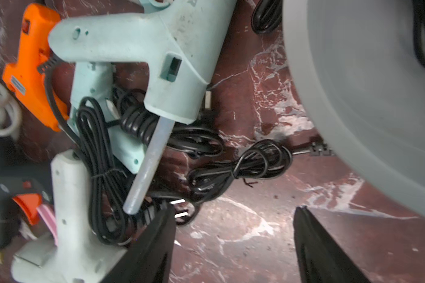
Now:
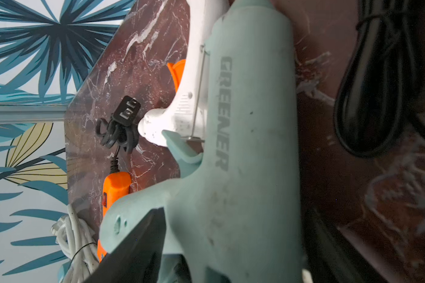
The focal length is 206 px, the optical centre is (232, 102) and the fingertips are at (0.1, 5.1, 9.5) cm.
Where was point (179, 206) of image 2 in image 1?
[149, 25]
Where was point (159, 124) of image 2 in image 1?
out of view
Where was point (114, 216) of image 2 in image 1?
[72, 26]
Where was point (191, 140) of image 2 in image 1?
out of view
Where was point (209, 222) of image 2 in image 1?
[176, 30]
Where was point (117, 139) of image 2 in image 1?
out of view
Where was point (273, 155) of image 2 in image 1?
[220, 10]
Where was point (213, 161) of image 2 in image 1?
[186, 0]
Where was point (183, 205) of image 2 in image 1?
[153, 24]
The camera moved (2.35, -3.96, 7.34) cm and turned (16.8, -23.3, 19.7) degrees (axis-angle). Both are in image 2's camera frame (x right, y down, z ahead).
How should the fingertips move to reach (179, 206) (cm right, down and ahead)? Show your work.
Match in image 1: (149, 25)
Lens distortion: small, but non-square pixels can throw off triangulation
Depth by eye ≈ 9.4 cm
Right of the camera ≈ -2.4 cm
Down from the camera ≈ 4.4 cm
From the fingertips = (right, down, depth) - fingertips = (-2.4, 4.4, 9.4) - (0.1, 5.1, 9.5) = (-2.5, -0.7, -0.1) cm
Between the fingers? maybe
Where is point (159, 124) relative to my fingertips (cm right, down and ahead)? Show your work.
Match in image 1: out of view, so can't triangulate
Depth by eye ≈ 16.0 cm
Right of the camera = (x - centre x) * depth / focal length = (159 - 232) * 16.0 / 206 = -5.7 cm
Down from the camera = (y - centre y) * depth / focal length = (124 - 102) * 16.0 / 206 = 1.7 cm
From the fingertips = (right, down, depth) - fingertips = (-5.7, 1.7, 16.0) - (0.1, 5.1, 9.5) = (-5.8, -3.4, 6.5) cm
Between the fingers? no
